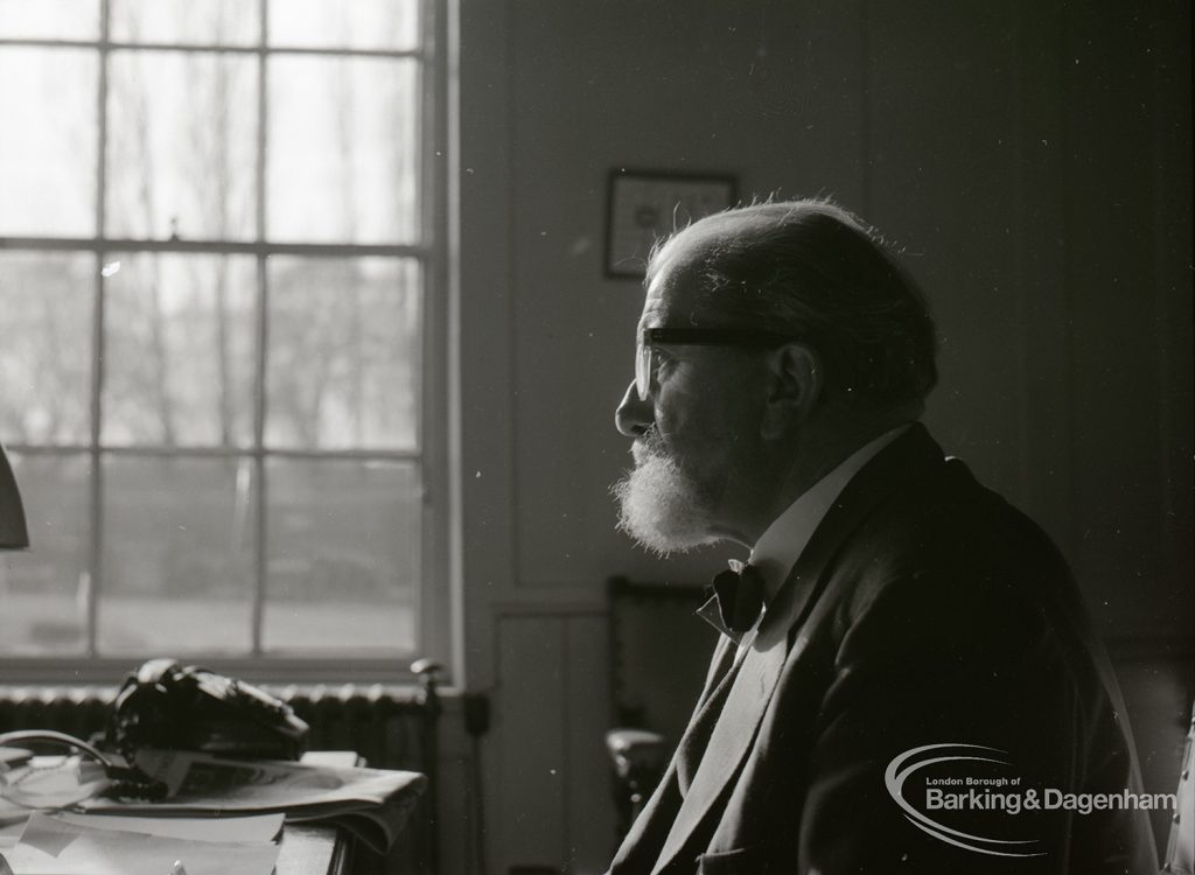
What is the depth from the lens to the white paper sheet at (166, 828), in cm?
103.1
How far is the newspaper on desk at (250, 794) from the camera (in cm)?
116.7
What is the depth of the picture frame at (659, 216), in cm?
212.3
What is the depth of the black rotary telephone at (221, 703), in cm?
129.0
